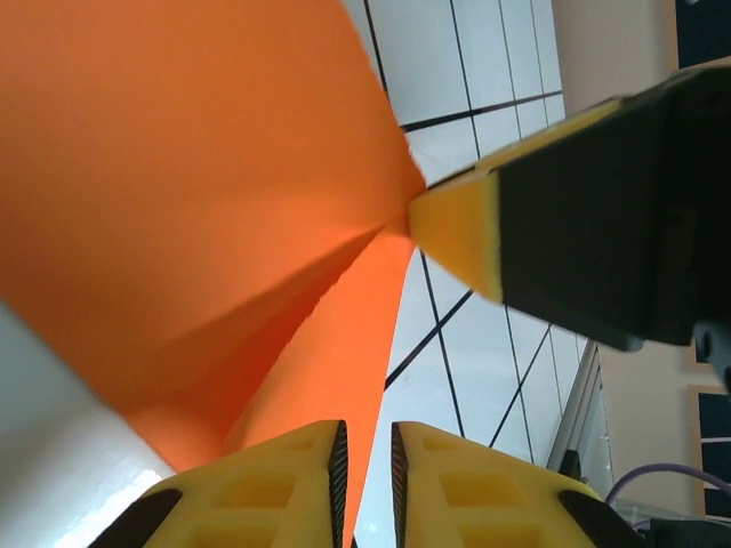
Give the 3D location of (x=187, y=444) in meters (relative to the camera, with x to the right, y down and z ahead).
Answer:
(-0.046, 0.044, 0.117)

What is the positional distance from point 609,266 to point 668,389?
618mm

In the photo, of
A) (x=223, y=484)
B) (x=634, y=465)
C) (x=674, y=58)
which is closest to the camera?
(x=223, y=484)

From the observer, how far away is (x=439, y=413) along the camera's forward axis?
23.3 centimetres

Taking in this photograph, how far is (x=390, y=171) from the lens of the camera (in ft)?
0.48

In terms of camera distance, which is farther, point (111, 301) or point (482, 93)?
point (482, 93)

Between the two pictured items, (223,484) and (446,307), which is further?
(446,307)

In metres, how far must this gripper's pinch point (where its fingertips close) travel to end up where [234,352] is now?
0.05

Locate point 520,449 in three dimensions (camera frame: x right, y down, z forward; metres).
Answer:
(0.117, 0.129, 0.336)

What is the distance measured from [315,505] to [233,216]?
90mm

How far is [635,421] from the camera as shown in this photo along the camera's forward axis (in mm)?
634

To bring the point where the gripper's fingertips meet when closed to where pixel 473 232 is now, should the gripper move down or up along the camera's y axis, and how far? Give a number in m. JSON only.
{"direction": "up", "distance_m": 0.046}

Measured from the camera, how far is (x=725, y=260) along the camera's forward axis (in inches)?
3.95

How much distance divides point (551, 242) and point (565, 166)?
18mm

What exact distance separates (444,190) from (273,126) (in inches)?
2.22

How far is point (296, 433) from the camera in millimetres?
82

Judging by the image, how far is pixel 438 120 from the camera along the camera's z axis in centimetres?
24.6

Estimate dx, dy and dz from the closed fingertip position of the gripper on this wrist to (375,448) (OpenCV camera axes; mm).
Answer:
(3, 36, 91)

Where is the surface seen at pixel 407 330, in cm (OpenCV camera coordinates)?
(2.0, 2.5, 21.1)

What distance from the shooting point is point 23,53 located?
0.297ft

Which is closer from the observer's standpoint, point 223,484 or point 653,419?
point 223,484

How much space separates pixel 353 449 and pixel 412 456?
103 mm

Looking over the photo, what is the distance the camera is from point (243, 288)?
5.16 inches

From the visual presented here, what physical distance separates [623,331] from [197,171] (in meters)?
0.12

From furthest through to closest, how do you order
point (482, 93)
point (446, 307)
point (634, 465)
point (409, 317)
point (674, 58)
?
1. point (634, 465)
2. point (674, 58)
3. point (482, 93)
4. point (446, 307)
5. point (409, 317)

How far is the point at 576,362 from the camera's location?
506 millimetres

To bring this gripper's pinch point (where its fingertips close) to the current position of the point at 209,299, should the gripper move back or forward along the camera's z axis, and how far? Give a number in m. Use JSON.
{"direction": "forward", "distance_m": 0.029}
